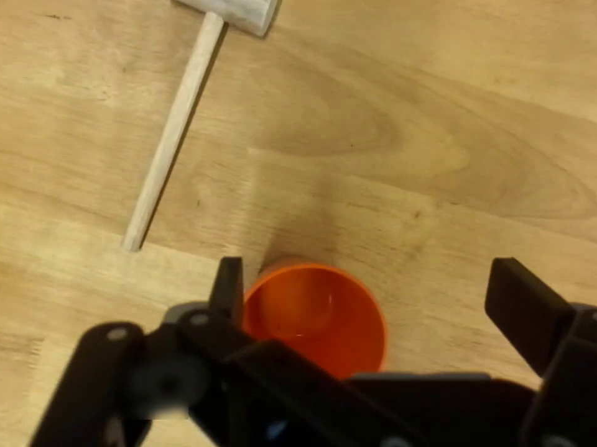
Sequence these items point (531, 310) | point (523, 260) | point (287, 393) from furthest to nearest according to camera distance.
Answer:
point (523, 260) > point (531, 310) > point (287, 393)

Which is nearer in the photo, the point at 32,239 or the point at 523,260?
the point at 32,239

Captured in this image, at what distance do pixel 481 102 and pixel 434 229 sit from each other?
0.09 metres

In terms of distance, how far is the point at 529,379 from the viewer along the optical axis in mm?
322

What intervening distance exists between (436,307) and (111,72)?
0.26 metres

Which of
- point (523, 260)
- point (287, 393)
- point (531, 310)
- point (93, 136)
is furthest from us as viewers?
point (523, 260)

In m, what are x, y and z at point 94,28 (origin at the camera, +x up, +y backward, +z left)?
(0.119, -0.276, 0.125)

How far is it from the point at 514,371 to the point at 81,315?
294mm

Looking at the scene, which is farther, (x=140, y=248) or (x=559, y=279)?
(x=559, y=279)

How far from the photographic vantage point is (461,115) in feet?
0.98

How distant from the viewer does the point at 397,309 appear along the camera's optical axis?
12.19 inches

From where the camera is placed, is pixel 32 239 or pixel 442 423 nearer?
pixel 442 423

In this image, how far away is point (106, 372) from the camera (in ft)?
0.30

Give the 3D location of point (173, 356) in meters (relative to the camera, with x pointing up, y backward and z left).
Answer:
(-0.032, -0.109, 0.030)

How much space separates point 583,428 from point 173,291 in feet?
0.84

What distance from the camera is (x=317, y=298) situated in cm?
29.5

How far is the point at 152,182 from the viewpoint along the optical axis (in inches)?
10.94

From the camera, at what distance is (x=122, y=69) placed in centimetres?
28.0

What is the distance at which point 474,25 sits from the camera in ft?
0.96

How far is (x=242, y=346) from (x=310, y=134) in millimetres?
212

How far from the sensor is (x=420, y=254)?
12.09 inches

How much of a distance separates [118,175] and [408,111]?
19.0 centimetres

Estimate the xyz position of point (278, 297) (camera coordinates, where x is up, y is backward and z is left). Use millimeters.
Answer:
(-47, -293, 13)
